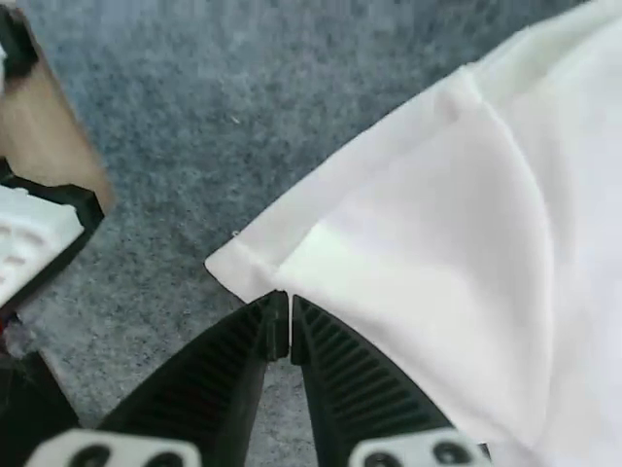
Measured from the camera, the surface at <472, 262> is 0.138 metres away.
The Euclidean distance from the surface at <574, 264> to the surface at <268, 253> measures 0.095 metres.
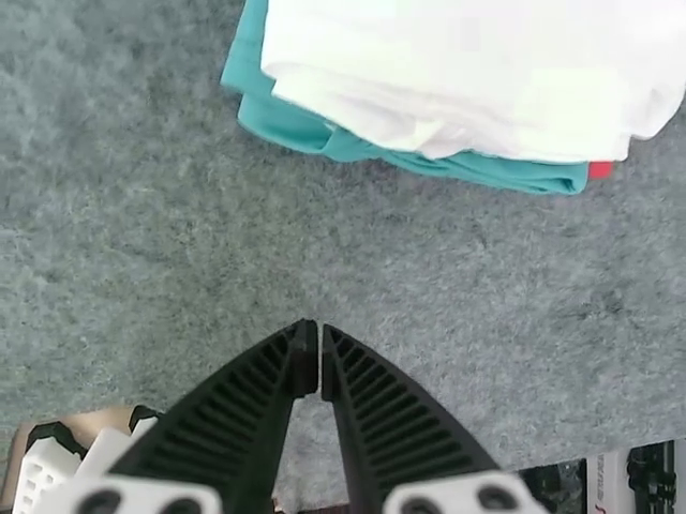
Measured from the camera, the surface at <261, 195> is 0.231 metres away.
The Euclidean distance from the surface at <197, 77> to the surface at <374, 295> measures 0.133 metres.
